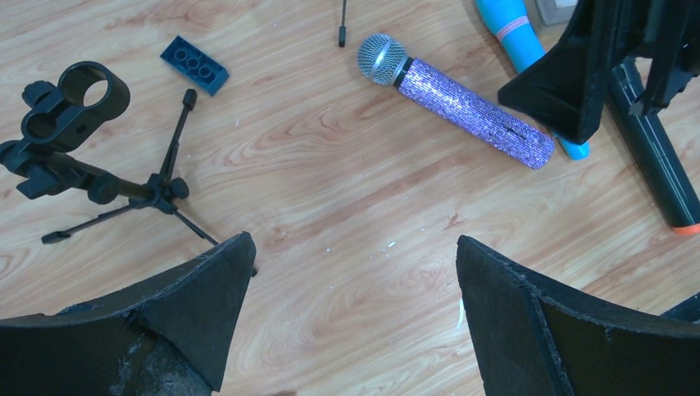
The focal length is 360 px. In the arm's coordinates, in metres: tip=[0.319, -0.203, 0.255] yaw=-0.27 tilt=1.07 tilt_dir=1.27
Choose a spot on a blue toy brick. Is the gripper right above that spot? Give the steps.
Blue toy brick: pixel (196, 63)
Spot straight below the gripper: (342, 256)
Gap right in the picture ≈ -0.165 m
Gap up in the picture ≈ 0.209 m
Picture right, in the arm's axes = (cos(yaw), sin(yaw)) = (cos(-0.27), sin(-0.27)) = (0.964, -0.267)
Picture up, in the arm's axes = (-sin(yaw), cos(yaw)) = (0.267, 0.964)
Move = gap right · picture right + gap up · picture up = -0.165 · (0.964, -0.267) + 0.209 · (0.267, 0.964) = (-0.103, 0.246) m
Goal = tip + move = (0.319, -0.203) + (-0.103, 0.246) = (0.216, 0.043) m
Length of the move = √((-0.103)² + 0.246²) = 0.267 m
Lined up (within 0.02 m)? 0.267 ≥ 0.02, so no
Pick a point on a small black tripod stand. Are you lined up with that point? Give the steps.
Small black tripod stand: pixel (75, 108)
Spot straight below the gripper: (342, 256)
Gap right in the picture ≈ -0.154 m
Gap up in the picture ≈ 0.075 m
Picture right, in the arm's axes = (cos(yaw), sin(yaw)) = (cos(-0.27), sin(-0.27)) = (0.964, -0.267)
Picture up, in the arm's axes = (-sin(yaw), cos(yaw)) = (0.267, 0.964)
Move = gap right · picture right + gap up · picture up = -0.154 · (0.964, -0.267) + 0.075 · (0.267, 0.964) = (-0.128, 0.113) m
Goal = tip + move = (0.319, -0.203) + (-0.128, 0.113) = (0.191, -0.090) m
Length of the move = √((-0.128)² + 0.113²) = 0.171 m
Lined up (within 0.02 m)? 0.171 ≥ 0.02, so no
